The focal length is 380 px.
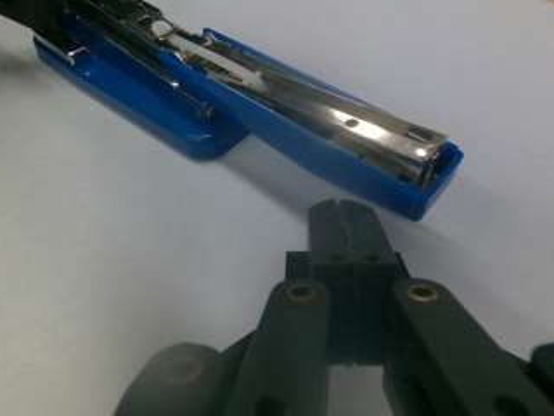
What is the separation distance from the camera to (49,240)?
13.8cm

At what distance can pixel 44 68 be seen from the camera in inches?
7.85

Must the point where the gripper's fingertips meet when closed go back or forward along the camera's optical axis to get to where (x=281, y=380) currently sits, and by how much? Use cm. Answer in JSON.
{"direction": "back", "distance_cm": 6.2}

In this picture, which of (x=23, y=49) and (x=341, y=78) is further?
(x=23, y=49)

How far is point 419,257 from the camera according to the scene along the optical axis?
12.5 centimetres

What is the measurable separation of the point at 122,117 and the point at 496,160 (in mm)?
163

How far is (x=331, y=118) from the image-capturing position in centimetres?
11.4

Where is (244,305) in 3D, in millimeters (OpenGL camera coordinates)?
(-10, -31, -120)

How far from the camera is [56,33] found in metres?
0.187

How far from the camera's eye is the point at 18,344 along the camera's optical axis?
118 millimetres

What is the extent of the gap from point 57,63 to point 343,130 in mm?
155

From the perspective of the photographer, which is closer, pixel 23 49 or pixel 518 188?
pixel 518 188

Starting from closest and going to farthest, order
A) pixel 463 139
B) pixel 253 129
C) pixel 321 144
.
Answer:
pixel 321 144
pixel 253 129
pixel 463 139

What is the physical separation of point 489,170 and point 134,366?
0.473 ft

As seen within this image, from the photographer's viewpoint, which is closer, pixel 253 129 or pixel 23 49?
pixel 253 129

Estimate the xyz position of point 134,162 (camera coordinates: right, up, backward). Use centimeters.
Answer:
(-5.8, 1.9, -15.8)

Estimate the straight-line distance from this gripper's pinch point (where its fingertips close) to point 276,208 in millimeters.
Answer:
34

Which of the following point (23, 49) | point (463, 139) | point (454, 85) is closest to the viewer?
point (463, 139)

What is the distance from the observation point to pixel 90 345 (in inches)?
4.56

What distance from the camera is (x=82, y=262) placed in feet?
0.434

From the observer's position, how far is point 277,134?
12.5 centimetres

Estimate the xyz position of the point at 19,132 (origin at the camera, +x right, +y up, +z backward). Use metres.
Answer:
(-0.112, 0.033, -0.172)

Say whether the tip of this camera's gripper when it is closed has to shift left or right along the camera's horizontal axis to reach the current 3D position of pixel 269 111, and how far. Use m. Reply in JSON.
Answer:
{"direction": "left", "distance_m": 0.019}

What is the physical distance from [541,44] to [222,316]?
21.6cm

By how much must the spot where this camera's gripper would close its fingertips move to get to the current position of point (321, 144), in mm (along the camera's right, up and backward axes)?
(-4, 25, -1)

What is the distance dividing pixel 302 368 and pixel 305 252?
37mm

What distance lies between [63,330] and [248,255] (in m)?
0.060
